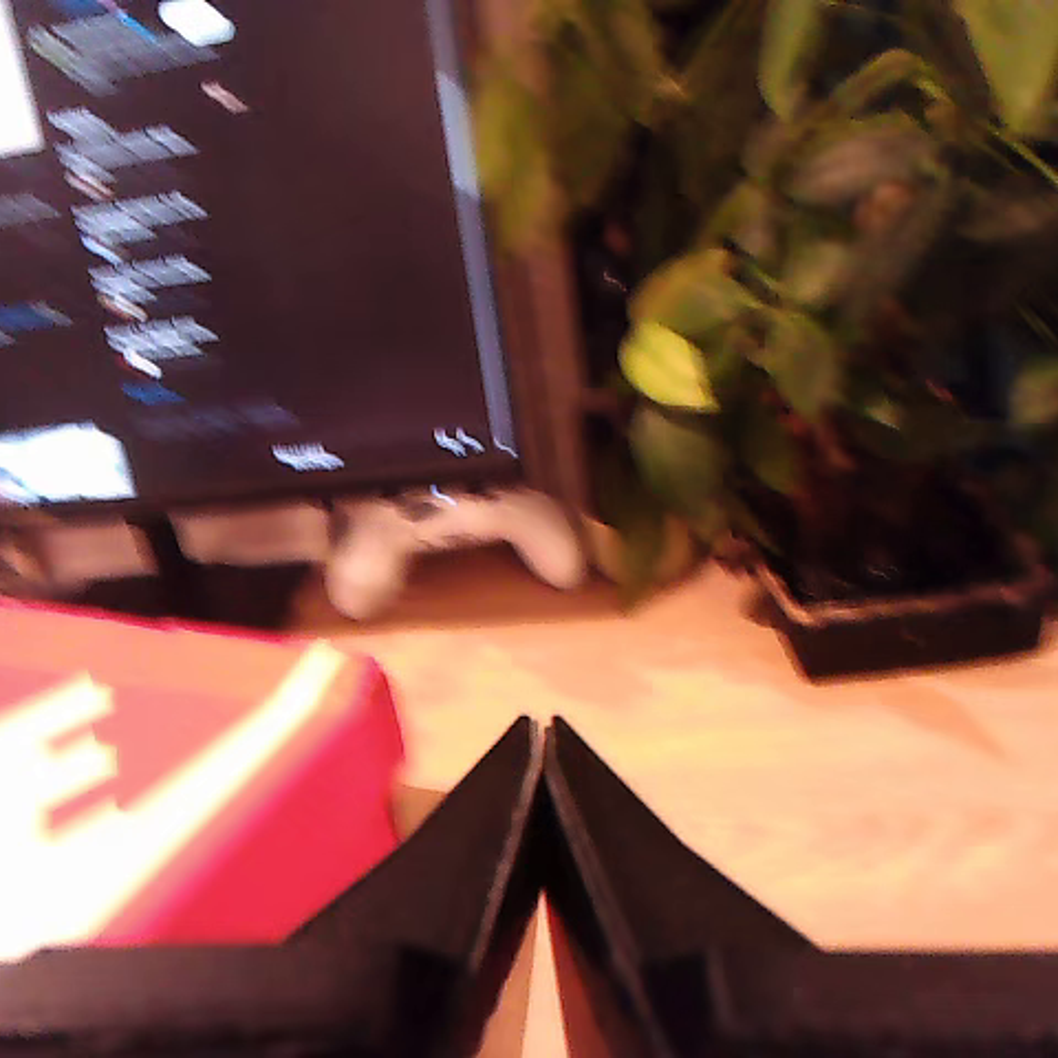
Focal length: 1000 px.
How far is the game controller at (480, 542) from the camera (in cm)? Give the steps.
Real size ≈ 16.3 cm
Opposite edges: (323, 566), (574, 529)
Apparent size = √((574 − 323)² + (566 − 529)²) = 254 px
Distance = focal length × real size / apparent size = 1000 × 16.3 / 254 = 64.2 cm
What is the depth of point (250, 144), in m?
0.458
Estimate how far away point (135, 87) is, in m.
0.459
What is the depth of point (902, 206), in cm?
39.4
